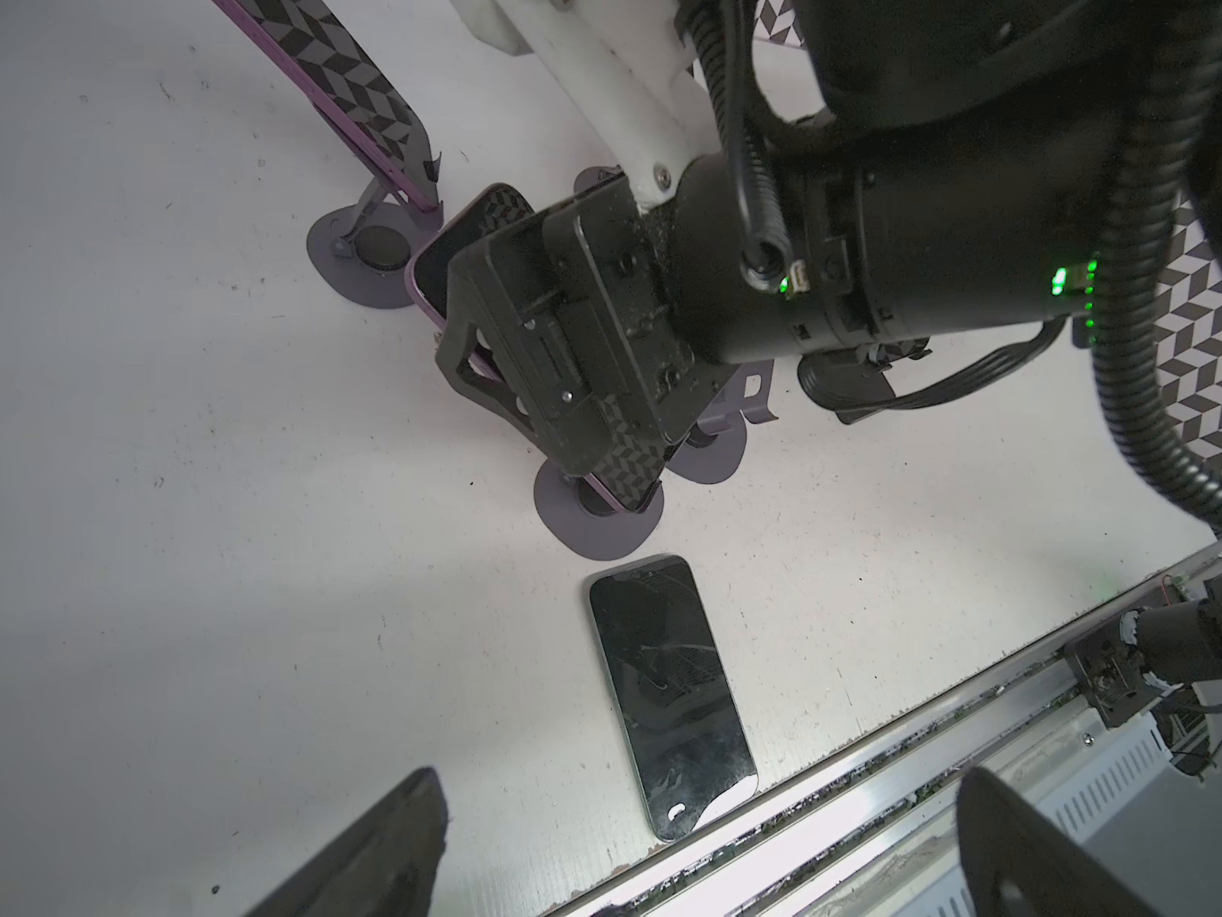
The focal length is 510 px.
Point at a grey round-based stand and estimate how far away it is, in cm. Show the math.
Pixel: (601, 534)
Endpoints: (534, 501), (652, 529)
Size in pixels = √((652 - 534)² + (529 - 501)²) = 121 px
Physical size ≈ 8.0 cm
Depth = focal length · physical size / size in pixels = 510 · 8.0 / 121 = 33.7 cm
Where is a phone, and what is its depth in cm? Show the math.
Pixel: (668, 678)
Endpoints: (621, 713), (726, 680)
Size in pixels = √((726 - 621)² + (713 - 680)²) = 110 px
Physical size ≈ 7.0 cm
Depth = focal length · physical size / size in pixels = 510 · 7.0 / 110 = 32.5 cm
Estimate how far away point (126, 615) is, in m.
0.25
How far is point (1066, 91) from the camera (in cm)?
8.2
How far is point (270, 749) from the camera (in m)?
0.25
